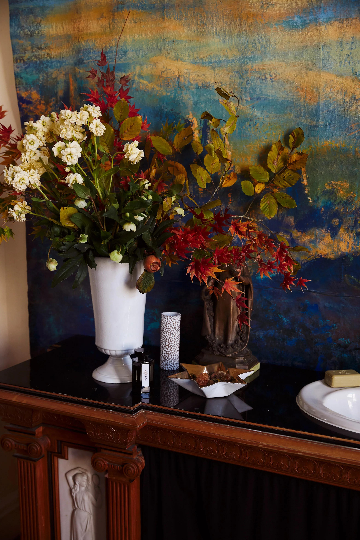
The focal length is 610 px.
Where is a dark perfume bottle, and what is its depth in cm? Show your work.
Location: (142, 372)
Edges: (141, 393), (143, 348)
Apparent span = sqrt((143 - 141)**2 + (393 - 348)**2) = 45 px
Physical span ~ 11.3 cm
Depth = focal length * physical span / apparent span = 610 * 11.3 / 45 = 153.2 cm
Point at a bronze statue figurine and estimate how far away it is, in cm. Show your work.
Location: (226, 324)
Edges: (224, 364), (230, 269)
Apparent span = sqrt((230 - 224)**2 + (364 - 269)**2) = 95 px
Physical span ~ 25.3 cm
Depth = focal length * physical span / apparent span = 610 * 25.3 / 95 = 162.5 cm
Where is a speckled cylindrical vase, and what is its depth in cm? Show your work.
Location: (169, 340)
Edges: (168, 369), (170, 311)
Apparent span = sqrt((170 - 168)**2 + (369 - 311)**2) = 58 px
Physical span ~ 15.6 cm
Depth = focal length * physical span / apparent span = 610 * 15.6 / 58 = 164.1 cm
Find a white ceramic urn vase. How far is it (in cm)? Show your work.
Location: (116, 317)
Edges: (115, 262), (117, 383)
Apparent span = sqrt((117 - 115)**2 + (383 - 262)**2) = 121 px
Physical span ~ 30.7 cm
Depth = focal length * physical span / apparent span = 610 * 30.7 / 121 = 154.8 cm
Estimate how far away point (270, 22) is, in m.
1.624
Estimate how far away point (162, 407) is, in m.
1.421
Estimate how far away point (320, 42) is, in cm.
157.7
